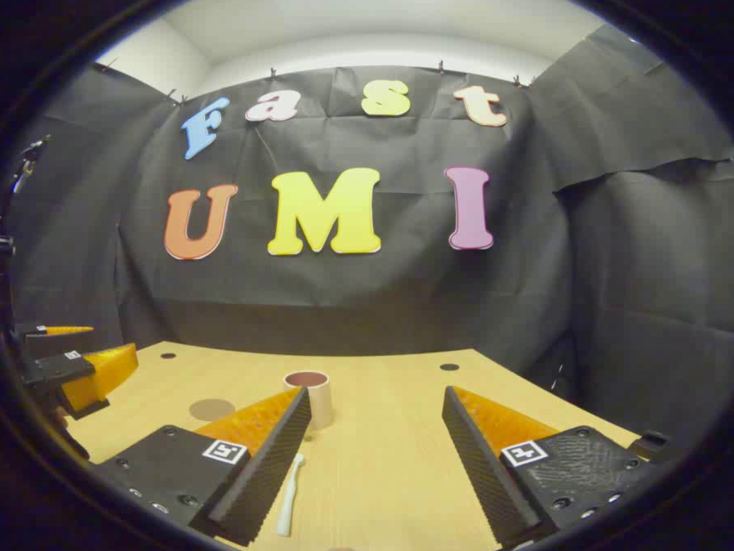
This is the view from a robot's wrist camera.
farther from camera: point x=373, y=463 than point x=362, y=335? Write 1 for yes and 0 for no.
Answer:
0
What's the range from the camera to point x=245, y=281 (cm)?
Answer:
77.9 cm
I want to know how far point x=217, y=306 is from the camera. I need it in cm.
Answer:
76.8 cm
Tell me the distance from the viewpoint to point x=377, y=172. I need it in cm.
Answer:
80.6 cm
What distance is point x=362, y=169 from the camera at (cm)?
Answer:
80.8 cm
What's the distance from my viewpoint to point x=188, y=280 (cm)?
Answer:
77.0 cm
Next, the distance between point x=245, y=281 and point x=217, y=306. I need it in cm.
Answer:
14.6 cm
